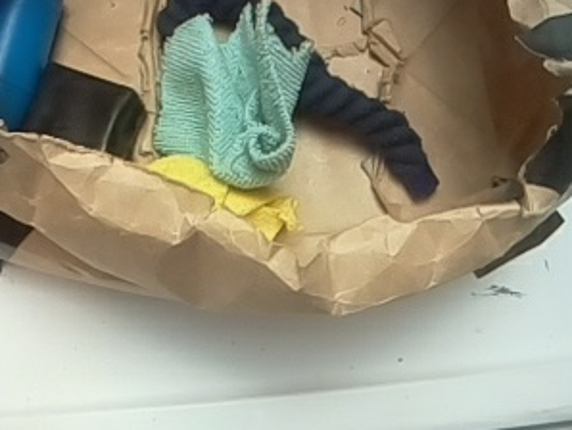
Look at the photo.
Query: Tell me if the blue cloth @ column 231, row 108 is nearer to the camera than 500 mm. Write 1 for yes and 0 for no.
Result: 1
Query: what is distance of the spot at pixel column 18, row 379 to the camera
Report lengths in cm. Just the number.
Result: 26.6
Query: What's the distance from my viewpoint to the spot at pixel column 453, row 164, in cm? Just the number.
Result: 30.5
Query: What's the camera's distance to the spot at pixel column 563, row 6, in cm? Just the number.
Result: 21.4
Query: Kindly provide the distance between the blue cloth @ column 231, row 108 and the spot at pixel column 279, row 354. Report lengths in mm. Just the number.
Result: 109
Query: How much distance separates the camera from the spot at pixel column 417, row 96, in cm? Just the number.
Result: 31.1
